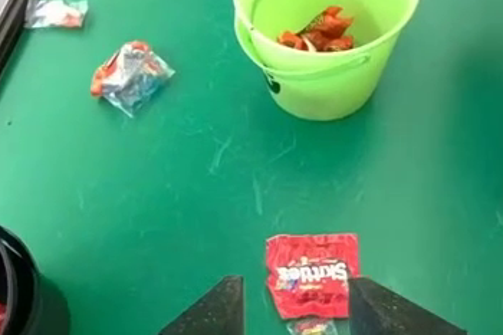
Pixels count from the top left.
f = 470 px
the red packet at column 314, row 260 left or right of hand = right
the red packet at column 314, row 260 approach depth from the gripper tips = 26 cm
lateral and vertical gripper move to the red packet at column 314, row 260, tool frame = right by 4 cm; down by 12 cm
